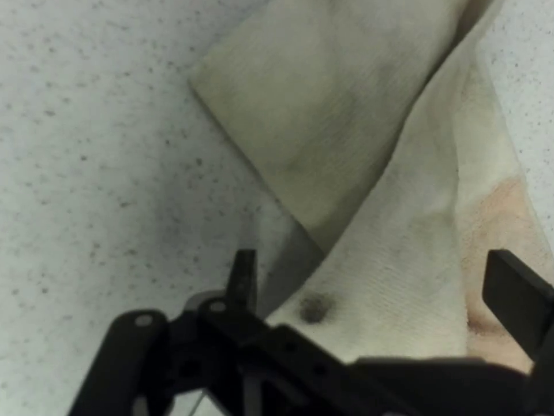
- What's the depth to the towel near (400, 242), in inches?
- Its depth is about 6.8 in.
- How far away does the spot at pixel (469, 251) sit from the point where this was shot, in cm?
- About 21.8 cm.
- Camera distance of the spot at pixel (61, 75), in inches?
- About 5.3 in from the camera.
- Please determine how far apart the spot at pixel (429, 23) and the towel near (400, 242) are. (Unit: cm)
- That's roughly 9.0 cm.
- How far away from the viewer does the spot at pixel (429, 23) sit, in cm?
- The depth is 17.2 cm.
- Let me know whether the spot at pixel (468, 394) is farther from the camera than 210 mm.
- nope
